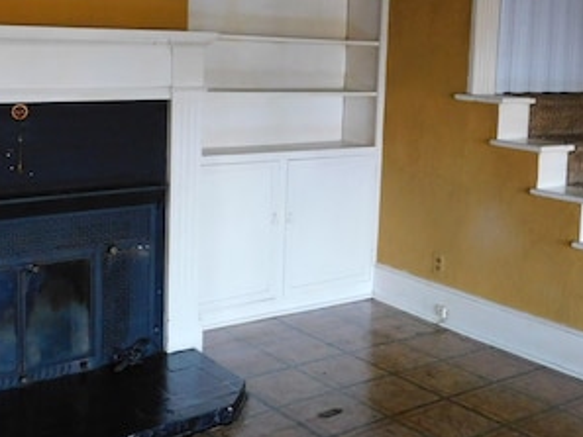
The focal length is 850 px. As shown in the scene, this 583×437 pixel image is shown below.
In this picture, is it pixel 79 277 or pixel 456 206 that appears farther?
pixel 456 206

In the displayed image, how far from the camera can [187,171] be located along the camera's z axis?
144 inches

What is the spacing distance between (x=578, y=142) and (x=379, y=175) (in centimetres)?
113

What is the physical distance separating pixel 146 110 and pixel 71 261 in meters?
0.66

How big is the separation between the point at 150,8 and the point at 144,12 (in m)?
0.03

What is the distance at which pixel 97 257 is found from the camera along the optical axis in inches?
138

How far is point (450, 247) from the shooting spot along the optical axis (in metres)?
4.40

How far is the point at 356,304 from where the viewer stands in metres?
4.75

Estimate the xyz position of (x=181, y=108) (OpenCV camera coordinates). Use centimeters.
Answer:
(-46, -46, 358)

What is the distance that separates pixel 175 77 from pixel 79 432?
1.40 meters

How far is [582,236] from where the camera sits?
148 inches

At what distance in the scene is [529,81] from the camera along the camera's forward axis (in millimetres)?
4507

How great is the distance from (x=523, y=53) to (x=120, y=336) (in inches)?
98.3

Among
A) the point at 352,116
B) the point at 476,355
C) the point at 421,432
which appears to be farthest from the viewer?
the point at 352,116

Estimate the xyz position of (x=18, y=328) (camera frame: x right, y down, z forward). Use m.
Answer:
(-1.01, 0.40, 3.37)

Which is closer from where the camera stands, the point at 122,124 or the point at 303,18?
the point at 122,124

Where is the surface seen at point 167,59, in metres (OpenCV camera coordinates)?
(-0.50, -0.65, 3.49)

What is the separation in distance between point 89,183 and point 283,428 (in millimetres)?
1212

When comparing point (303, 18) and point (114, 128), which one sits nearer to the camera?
point (114, 128)

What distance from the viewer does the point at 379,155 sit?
473 centimetres

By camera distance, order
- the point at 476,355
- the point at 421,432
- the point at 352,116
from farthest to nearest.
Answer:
the point at 352,116 → the point at 476,355 → the point at 421,432

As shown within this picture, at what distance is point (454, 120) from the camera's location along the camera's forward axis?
4.29 meters

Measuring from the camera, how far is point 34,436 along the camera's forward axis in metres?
3.06
